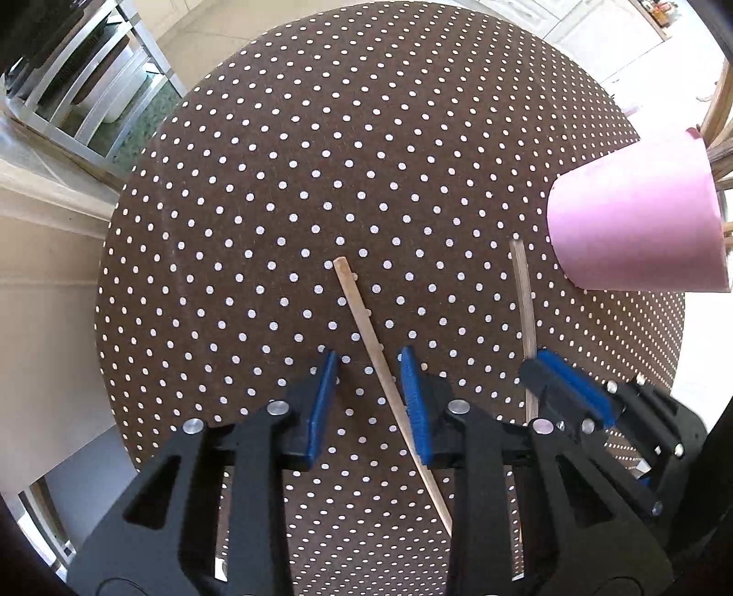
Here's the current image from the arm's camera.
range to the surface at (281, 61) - 0.113 meters
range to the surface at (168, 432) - 0.103 meters
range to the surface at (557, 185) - 0.125 meters
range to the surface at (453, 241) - 0.124 meters
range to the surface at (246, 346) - 0.111 meters
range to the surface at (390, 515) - 0.119 meters
